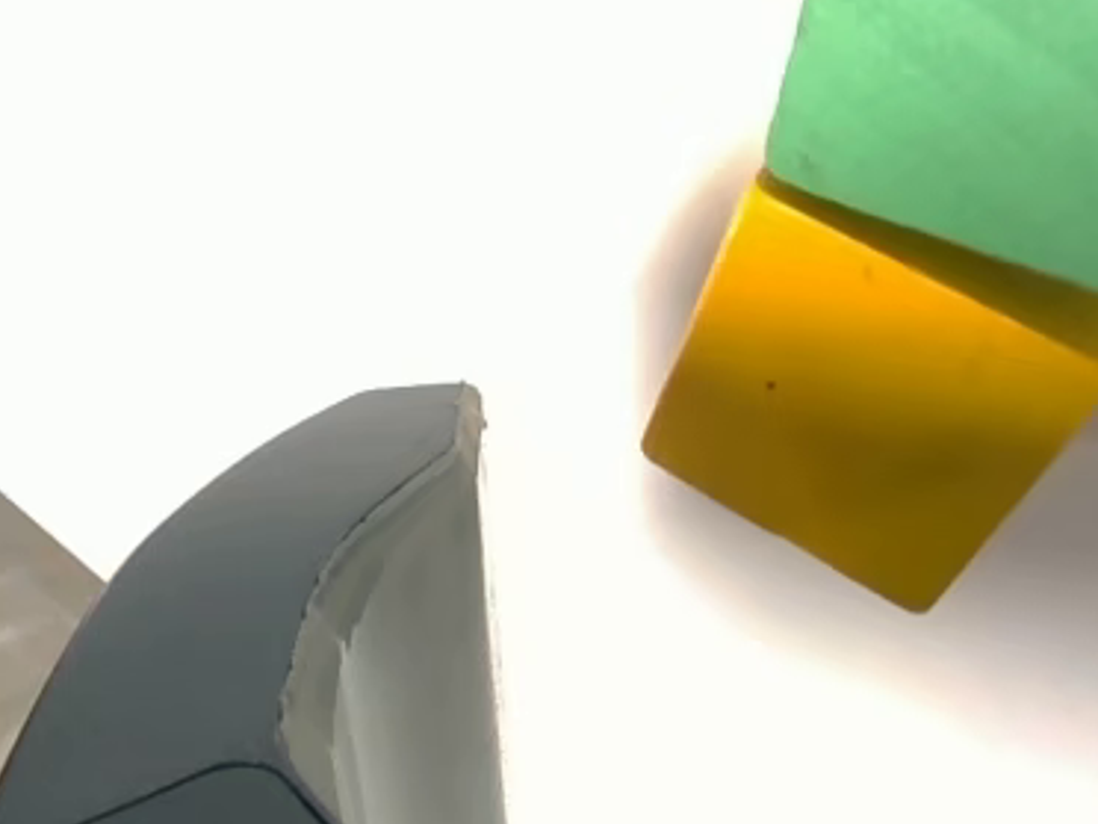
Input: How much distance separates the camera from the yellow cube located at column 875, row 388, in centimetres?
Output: ~12.1 cm
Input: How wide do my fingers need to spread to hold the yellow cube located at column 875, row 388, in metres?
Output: ~0.039 m
